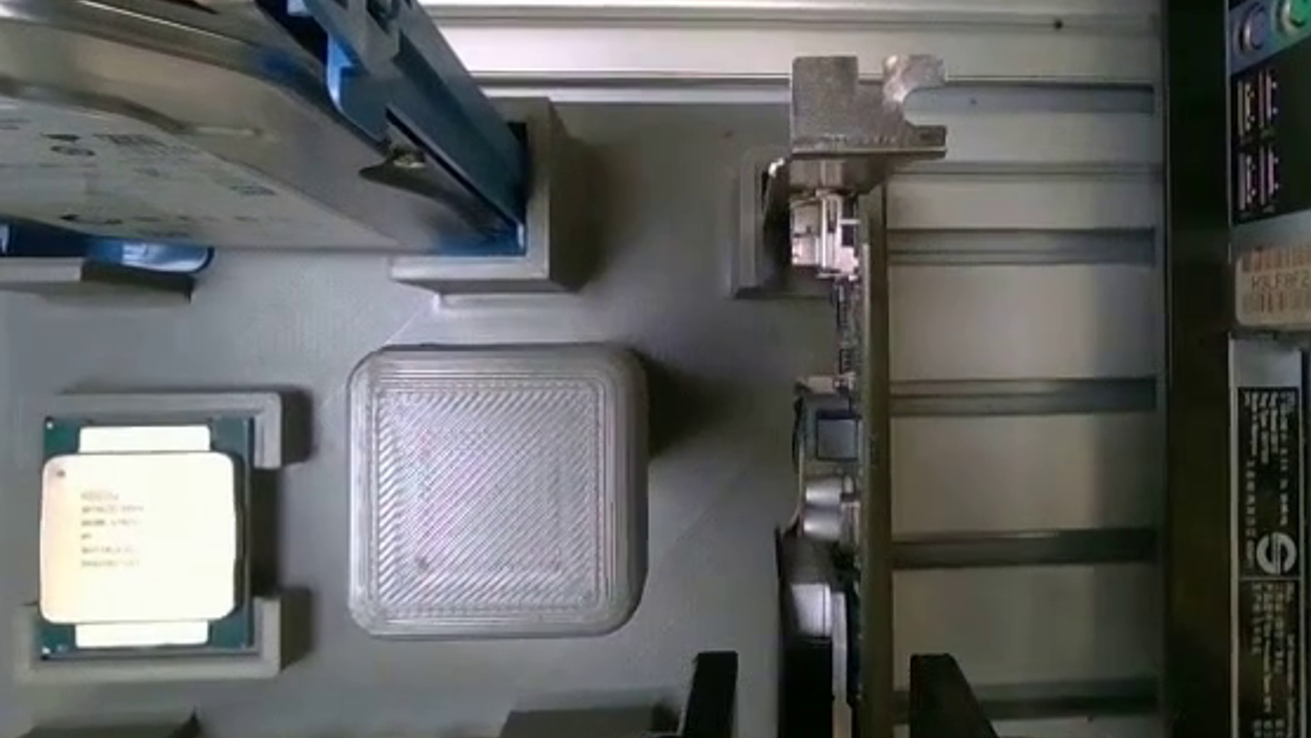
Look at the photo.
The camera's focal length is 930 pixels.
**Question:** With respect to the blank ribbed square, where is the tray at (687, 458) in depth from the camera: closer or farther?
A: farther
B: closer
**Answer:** A

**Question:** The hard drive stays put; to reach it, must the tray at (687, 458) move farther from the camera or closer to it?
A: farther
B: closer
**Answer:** B

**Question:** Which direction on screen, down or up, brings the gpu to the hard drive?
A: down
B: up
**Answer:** B

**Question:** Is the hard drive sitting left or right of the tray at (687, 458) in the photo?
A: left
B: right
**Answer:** A

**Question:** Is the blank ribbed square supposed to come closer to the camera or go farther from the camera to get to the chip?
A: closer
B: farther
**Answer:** B

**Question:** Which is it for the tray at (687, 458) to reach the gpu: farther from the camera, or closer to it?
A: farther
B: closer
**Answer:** B

